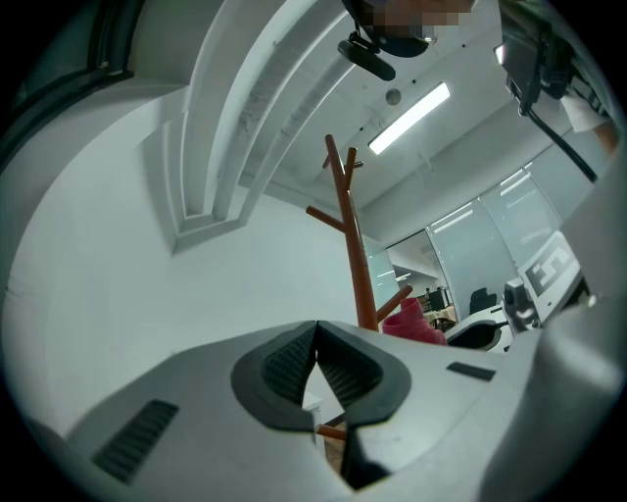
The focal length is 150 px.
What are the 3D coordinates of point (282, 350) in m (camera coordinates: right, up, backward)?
(-0.016, -0.053, -0.068)

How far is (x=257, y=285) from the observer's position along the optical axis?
3.669 feet

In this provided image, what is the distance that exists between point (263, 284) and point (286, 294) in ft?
0.729

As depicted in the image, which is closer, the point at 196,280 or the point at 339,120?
the point at 196,280

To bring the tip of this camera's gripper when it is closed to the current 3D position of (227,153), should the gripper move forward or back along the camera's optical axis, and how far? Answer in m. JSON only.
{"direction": "forward", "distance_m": 0.570}

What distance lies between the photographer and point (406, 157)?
6.991ft

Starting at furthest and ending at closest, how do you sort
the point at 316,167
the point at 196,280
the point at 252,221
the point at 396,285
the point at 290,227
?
the point at 396,285 → the point at 316,167 → the point at 290,227 → the point at 252,221 → the point at 196,280

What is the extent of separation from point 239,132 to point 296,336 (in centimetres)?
89.2

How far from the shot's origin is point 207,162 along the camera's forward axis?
69.8 centimetres

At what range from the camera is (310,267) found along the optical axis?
1.542 m

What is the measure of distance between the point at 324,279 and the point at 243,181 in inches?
58.96

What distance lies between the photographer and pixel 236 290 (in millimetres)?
1003

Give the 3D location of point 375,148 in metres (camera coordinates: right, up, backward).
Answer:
(0.741, 1.209, -1.474)

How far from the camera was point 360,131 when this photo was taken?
172.0 centimetres

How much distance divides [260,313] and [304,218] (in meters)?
1.254

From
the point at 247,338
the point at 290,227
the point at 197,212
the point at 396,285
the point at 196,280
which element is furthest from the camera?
the point at 396,285

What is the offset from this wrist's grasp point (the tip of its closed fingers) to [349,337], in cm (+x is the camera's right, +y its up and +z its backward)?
(1.3, 0.2, 3.3)

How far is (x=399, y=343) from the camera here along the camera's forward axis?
67 mm

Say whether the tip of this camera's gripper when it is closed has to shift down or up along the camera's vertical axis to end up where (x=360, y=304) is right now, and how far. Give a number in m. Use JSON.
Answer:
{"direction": "down", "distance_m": 0.030}

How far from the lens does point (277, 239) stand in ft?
4.772

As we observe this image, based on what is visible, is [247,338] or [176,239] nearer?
[247,338]

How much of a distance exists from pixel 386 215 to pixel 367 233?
0.581 metres

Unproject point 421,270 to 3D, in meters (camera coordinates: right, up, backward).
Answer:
(2.369, -0.434, -2.791)

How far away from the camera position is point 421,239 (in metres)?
2.692

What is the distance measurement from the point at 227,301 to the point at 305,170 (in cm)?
219.4

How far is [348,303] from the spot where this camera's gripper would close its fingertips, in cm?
167.5
